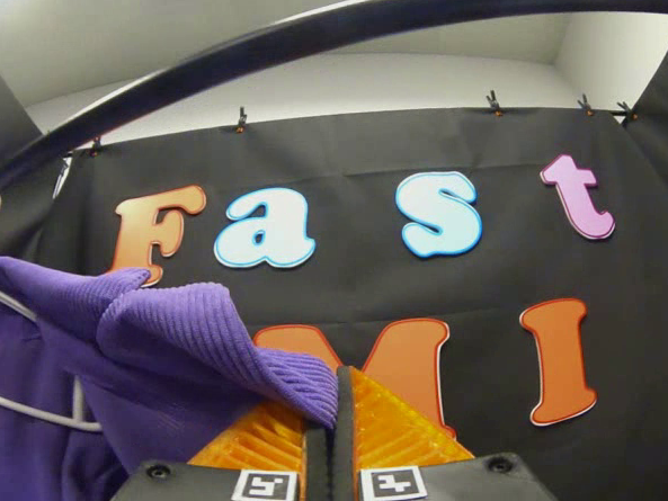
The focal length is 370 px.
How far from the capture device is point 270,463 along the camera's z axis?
0.270ft

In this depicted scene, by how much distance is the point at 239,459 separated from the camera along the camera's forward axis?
8.3 centimetres

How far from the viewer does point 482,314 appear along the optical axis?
62.4 cm

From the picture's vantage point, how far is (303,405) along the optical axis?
0.106m

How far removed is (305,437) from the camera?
96mm
